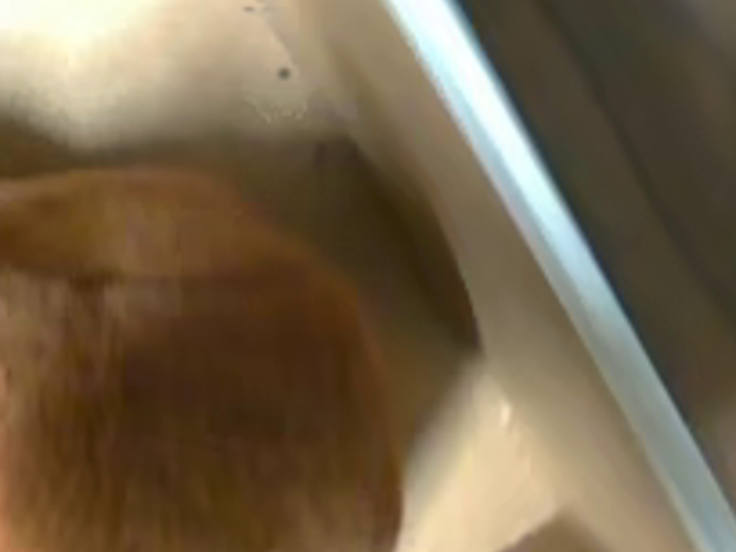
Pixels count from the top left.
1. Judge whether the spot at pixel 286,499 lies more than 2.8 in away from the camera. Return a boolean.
true
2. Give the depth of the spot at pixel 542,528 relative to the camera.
9.1 in
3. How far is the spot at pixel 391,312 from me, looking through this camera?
8.6 in
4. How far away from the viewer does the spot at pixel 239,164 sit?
8.1 in
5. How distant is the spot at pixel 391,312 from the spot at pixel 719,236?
2.5 in
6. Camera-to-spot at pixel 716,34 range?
8.7 in
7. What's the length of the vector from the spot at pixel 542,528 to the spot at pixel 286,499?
3.8 in
